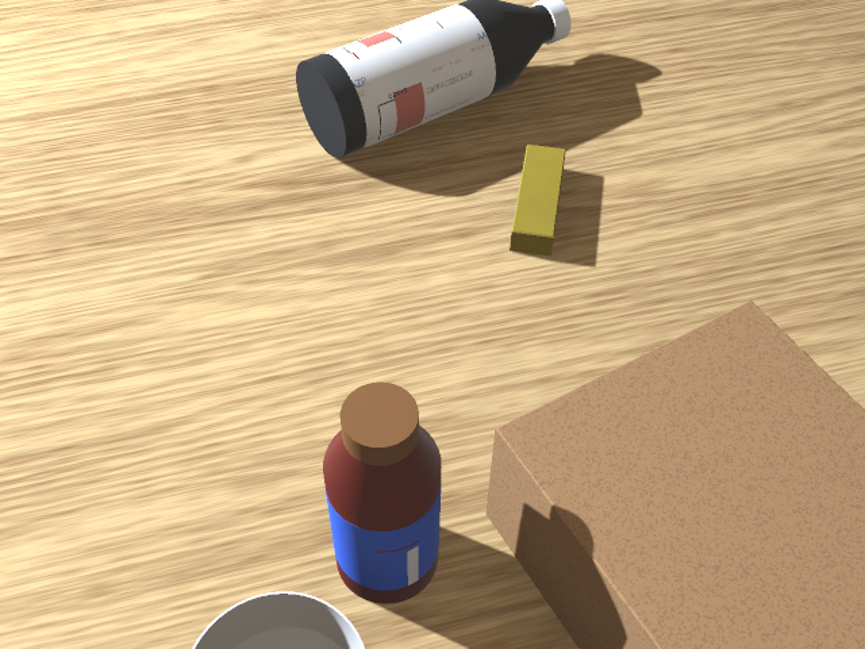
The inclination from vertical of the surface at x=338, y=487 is 25 deg.
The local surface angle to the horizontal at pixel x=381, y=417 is 0 deg.
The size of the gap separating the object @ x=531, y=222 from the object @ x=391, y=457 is 186 mm.
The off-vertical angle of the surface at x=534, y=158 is 90 deg.
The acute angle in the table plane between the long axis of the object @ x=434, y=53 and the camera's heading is 56 deg.
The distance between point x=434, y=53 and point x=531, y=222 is 131 mm.
